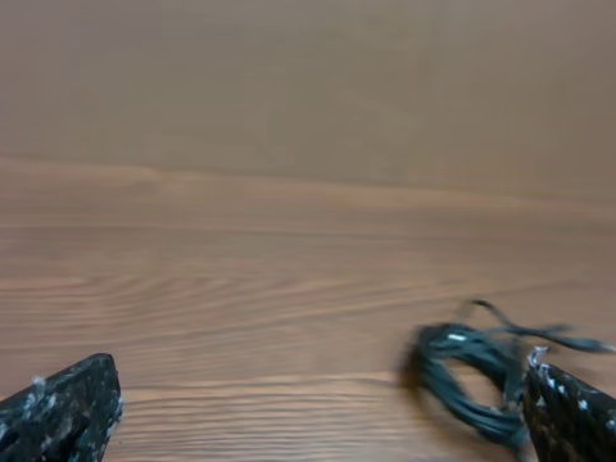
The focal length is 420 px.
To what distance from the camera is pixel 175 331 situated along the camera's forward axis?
33.5 centimetres

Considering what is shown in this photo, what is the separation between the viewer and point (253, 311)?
368 mm

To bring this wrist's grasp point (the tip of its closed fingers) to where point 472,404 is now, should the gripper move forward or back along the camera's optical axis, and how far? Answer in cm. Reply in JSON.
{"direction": "forward", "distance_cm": 17.8}

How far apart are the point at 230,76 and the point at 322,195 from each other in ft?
0.663

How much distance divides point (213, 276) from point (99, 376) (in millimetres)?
316

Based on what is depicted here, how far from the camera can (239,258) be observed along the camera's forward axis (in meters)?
0.435

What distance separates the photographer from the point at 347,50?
1.855ft

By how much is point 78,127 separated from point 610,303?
2.269 ft

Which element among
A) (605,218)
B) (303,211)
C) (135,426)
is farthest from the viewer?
(605,218)

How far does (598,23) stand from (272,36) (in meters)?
0.493

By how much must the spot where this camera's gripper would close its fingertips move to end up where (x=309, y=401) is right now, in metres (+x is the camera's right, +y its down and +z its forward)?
(-0.002, 0.087, 0.202)

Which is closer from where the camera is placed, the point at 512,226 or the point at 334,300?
the point at 334,300

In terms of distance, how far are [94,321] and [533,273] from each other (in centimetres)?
47.1

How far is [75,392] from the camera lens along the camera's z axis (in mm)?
81

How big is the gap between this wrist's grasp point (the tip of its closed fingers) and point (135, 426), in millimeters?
220

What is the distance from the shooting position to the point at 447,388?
28.2 centimetres

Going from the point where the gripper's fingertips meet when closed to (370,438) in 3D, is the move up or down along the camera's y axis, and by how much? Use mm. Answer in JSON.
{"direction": "down", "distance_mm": 105}

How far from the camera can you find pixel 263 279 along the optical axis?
0.411 meters

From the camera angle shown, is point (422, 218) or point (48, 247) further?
point (422, 218)

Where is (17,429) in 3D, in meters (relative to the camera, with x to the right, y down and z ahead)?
(-0.046, 0.031, 0.067)

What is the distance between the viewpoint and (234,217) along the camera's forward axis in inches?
19.88

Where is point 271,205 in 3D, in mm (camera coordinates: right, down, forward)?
(-47, -32, 546)

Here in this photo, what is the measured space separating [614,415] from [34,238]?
0.471 meters

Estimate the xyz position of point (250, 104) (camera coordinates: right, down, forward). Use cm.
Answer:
(-7.8, -17.4, 58.0)

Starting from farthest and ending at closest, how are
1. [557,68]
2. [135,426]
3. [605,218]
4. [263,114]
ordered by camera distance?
[605,218] > [557,68] > [263,114] > [135,426]

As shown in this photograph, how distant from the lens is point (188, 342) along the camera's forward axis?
1.076 ft

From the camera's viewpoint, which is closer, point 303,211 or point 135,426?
point 135,426
